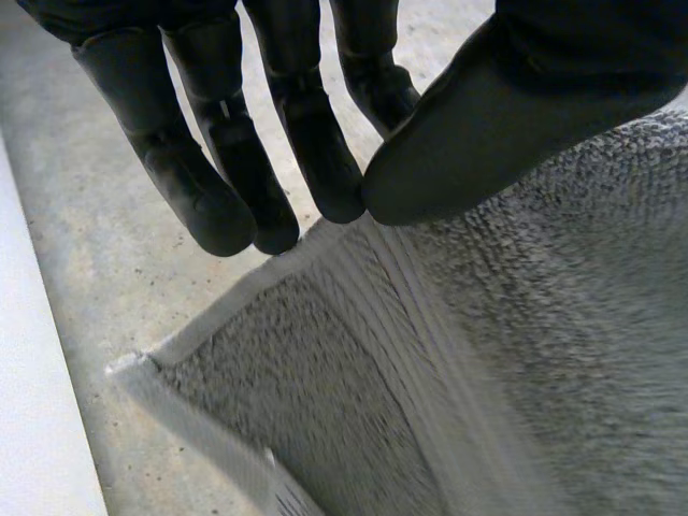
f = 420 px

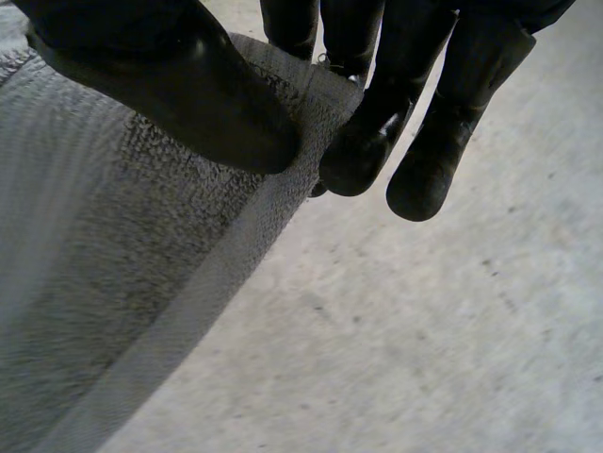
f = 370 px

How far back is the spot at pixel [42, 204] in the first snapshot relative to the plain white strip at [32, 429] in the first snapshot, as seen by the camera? 25.4 centimeters
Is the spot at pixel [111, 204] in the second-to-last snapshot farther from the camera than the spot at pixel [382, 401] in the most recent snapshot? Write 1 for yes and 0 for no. 1
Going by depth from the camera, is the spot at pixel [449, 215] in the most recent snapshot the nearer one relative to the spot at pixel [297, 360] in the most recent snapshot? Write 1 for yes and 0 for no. 0
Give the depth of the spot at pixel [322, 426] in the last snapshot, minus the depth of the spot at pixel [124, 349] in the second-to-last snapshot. -9.2 centimeters
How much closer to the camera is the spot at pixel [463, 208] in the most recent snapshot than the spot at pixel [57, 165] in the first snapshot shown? 10.7 centimeters
